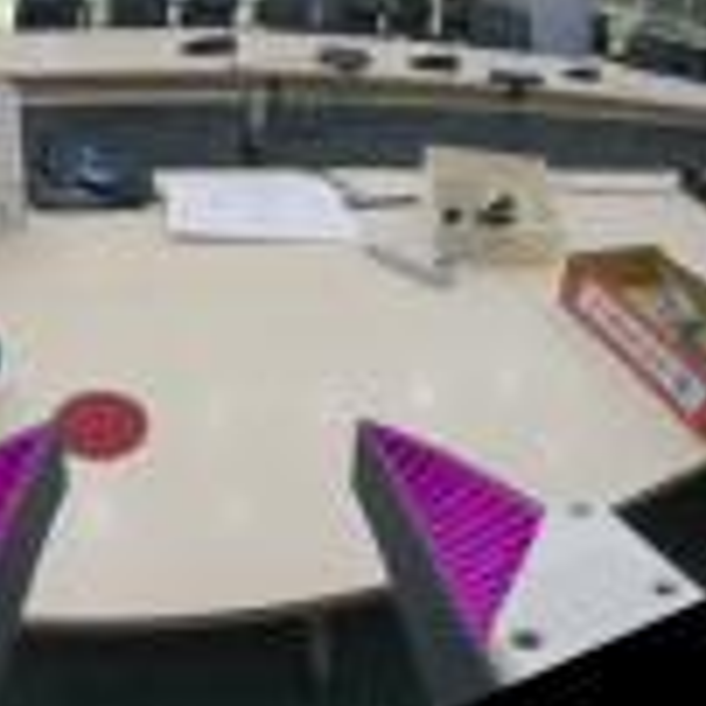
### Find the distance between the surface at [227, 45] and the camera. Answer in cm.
It's roughly 207.8 centimeters from the lens.

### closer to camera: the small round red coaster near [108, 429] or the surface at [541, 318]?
The small round red coaster near [108, 429] is the nearer one.

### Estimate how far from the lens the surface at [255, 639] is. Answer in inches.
That's 45.6 inches.

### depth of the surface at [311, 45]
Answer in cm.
Its depth is about 240.7 centimeters.

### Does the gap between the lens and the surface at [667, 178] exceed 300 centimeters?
no

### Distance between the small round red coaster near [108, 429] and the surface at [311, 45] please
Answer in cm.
Roughly 234.1 centimeters in a straight line.

